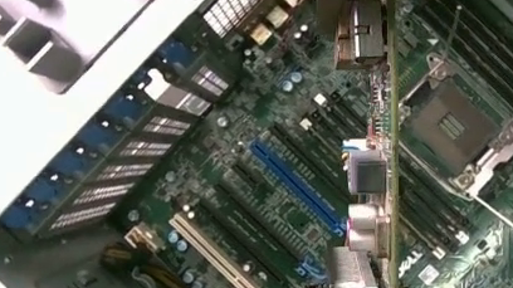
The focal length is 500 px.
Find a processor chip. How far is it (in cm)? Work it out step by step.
Location: (458, 132)
Endpoints: (427, 102), (480, 154)
Size in pixels = √((480 − 427)² + (154 − 102)²) = 74 px
Physical size ≈ 5.7 cm
Depth = focal length × physical size ÷ size in pixels = 500 × 5.7 ÷ 74 = 38.5 cm
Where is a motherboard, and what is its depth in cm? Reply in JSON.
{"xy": [508, 184], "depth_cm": 38.6}
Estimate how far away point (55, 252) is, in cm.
29.6
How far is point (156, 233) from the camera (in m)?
0.379
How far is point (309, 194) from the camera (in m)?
0.374
